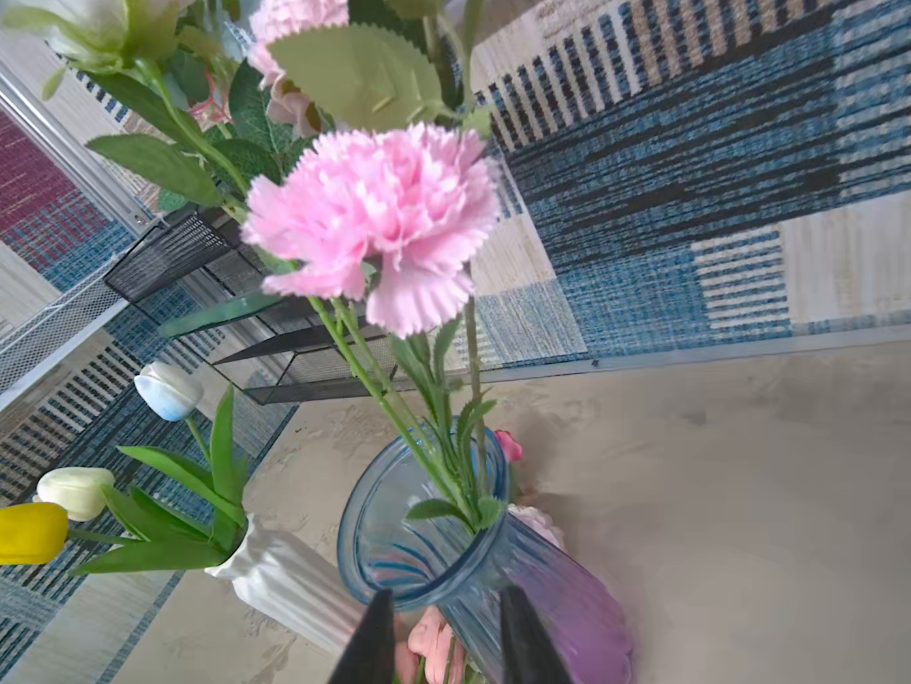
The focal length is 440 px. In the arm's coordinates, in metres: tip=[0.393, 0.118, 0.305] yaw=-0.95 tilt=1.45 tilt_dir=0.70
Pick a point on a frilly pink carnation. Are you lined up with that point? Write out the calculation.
Frilly pink carnation: pixel (371, 217)
Spot straight below the gripper: below the picture
Error right in the picture ≈ 0.015 m
Error up in the picture ≈ 0.058 m
Picture right, in the arm's axes = (cos(yaw), sin(yaw)) = (cos(-0.95), sin(-0.95)) = (0.582, -0.813)
Picture up, in the arm's axes = (-sin(yaw), cos(yaw)) = (0.813, 0.582)
Move = error right × picture right + error up × picture up = 0.015 × (0.582, -0.813) + 0.058 × (0.813, 0.582) = (0.056, 0.022) m
Target = tip + move = (0.393, 0.118) + (0.056, 0.022) = (0.449, 0.140) m
Length of the move = √(0.056² + 0.022²) = 0.060 m
Lined up (within 0.02 m)? 0.060 ≥ 0.02, so no
